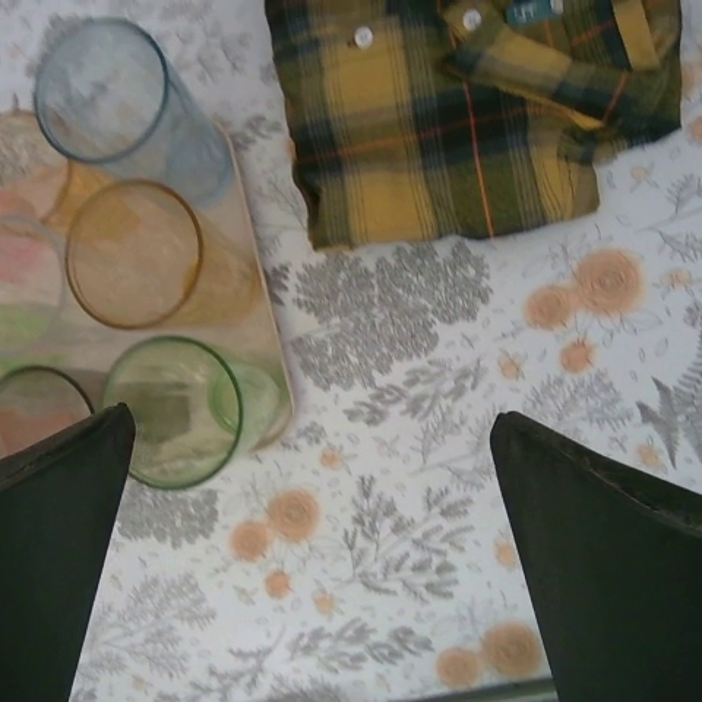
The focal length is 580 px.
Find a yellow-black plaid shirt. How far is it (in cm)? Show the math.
Position in the image: (442, 120)
Edge pixels: (288, 124), (679, 124)
Apparent size = 679 - 288 = 391 px
True size: about 26.4 cm
Depth = focal length * true size / apparent size = 580 * 26.4 / 391 = 39.2 cm
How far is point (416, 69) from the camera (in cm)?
39.2
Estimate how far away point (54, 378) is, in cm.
32.0
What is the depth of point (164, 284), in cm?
31.3
